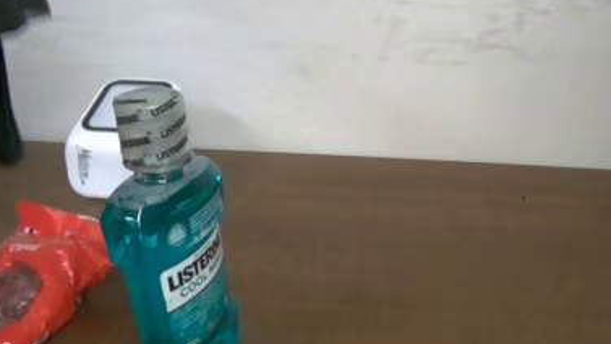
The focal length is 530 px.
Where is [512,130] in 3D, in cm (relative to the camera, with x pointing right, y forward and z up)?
(24.2, 60.0, 4.8)

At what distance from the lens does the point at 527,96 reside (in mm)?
581

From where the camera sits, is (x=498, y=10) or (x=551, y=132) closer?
(x=498, y=10)

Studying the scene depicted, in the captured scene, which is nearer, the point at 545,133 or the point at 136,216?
the point at 136,216

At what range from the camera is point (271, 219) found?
0.498 metres

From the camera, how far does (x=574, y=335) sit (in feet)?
1.127

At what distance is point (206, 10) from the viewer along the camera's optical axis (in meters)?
0.600

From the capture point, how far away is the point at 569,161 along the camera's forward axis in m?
0.604

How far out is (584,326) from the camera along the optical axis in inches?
13.79

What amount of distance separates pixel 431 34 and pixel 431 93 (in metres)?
0.064

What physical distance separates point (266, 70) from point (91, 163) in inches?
8.45

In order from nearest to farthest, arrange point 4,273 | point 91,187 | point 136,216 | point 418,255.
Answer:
point 136,216 → point 4,273 → point 418,255 → point 91,187

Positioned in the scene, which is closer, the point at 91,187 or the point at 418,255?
the point at 418,255

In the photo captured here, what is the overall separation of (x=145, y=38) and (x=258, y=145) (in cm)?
17.4

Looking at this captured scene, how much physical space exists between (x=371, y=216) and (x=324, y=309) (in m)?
0.146

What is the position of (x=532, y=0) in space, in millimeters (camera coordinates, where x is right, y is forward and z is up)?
(236, 541, 177)

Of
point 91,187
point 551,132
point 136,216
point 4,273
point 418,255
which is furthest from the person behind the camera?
point 551,132

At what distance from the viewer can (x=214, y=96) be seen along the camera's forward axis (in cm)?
64.0

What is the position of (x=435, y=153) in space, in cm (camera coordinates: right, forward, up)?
(15.7, 62.6, 2.2)

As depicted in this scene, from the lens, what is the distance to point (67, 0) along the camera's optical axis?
2.026 feet

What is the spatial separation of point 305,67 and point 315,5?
0.067 m

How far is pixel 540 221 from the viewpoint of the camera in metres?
0.489

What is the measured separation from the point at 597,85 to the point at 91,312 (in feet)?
1.791
